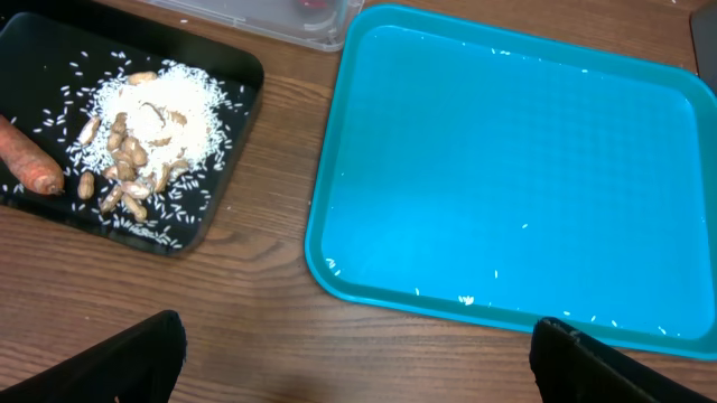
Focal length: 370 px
The actual distance between the surface at [149, 140] and the surface at [603, 303] is close to 44 centimetres.
The surface at [297, 222] appears at a camera distance of 33 centimetres.
In this image, the depth of the surface at [605, 255] is roughly 35 centimetres.
The distance between the lens and the surface at [500, 80] is 39 centimetres.
The distance of the surface at [297, 222] from the surface at [605, 255] is about 30 centimetres.
From the viewpoint of this photo, the surface at [198, 140] is 33 centimetres away.
The surface at [156, 96] sits 33 centimetres from the camera.
In camera coordinates, the surface at [603, 303] has a depth of 34 centimetres.
